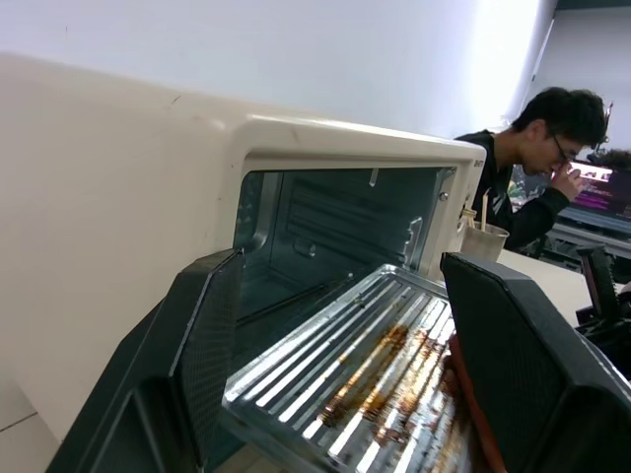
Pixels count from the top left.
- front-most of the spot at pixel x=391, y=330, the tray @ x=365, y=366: The tray @ x=365, y=366.
